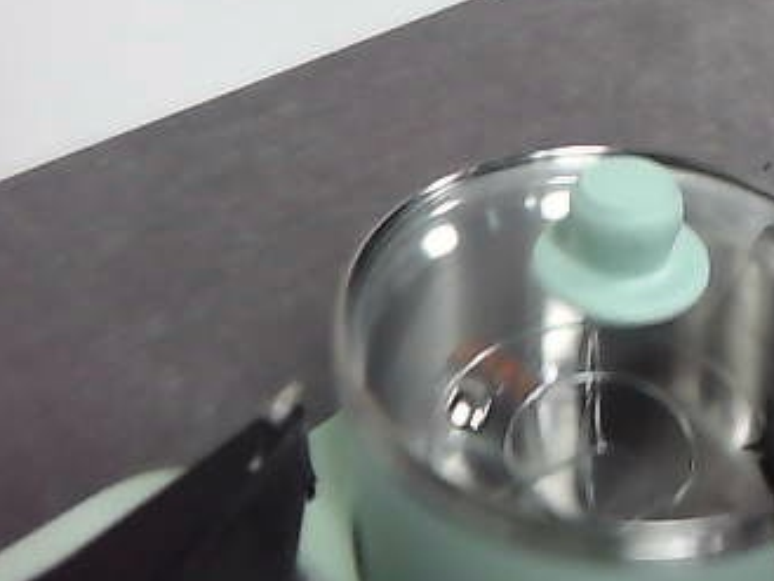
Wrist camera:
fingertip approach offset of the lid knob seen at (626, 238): 6 in
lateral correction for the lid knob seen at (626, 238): right
